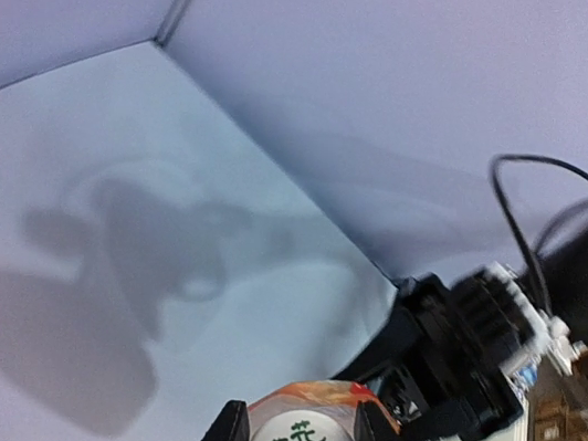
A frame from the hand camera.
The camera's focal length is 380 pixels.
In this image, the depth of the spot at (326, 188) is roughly 72.8 cm.
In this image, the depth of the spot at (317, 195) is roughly 74.6 cm.
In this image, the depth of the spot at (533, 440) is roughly 221.0 cm.
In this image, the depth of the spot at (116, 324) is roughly 37.7 cm.
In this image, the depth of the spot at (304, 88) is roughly 64.4 cm.
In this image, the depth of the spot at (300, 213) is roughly 66.3 cm.
